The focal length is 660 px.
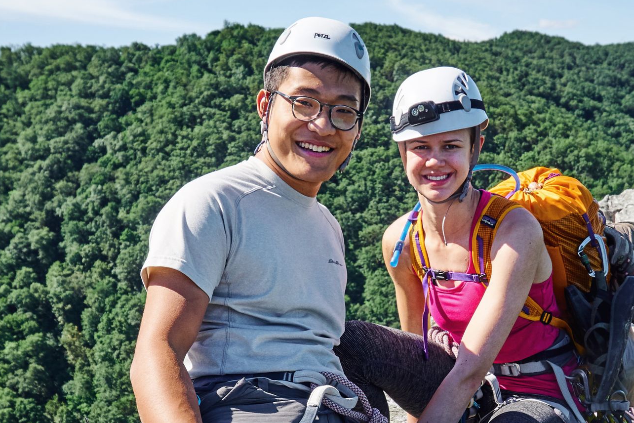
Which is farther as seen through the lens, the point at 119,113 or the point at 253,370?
the point at 119,113

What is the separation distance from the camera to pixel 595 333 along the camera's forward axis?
10.1ft

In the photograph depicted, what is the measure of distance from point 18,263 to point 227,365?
5155 cm

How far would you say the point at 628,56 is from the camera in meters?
58.6

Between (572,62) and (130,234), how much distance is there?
129ft

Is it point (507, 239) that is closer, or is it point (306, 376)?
point (306, 376)

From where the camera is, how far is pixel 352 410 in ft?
7.40

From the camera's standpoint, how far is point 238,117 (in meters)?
51.0

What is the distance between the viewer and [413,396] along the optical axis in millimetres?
2997

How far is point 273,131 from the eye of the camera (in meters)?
2.44

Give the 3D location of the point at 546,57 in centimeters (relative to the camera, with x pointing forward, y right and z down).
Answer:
(5769, 2001, -1340)

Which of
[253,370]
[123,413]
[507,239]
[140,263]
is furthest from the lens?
[140,263]

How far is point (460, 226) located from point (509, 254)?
1.01 ft

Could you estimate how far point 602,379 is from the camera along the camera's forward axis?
2968 mm

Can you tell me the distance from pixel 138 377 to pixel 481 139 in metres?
1.85

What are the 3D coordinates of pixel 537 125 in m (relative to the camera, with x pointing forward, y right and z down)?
(36.17, 12.08, -4.69)

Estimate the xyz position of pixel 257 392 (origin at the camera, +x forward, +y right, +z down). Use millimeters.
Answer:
(2065, -185, 564)

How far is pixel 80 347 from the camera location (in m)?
40.9

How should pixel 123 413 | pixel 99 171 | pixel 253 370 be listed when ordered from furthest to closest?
pixel 99 171 > pixel 123 413 > pixel 253 370

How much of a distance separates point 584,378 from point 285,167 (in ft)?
5.55

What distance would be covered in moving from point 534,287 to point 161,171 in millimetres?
45463

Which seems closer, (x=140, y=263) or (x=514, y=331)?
(x=514, y=331)

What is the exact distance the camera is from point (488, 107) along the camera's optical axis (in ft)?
118
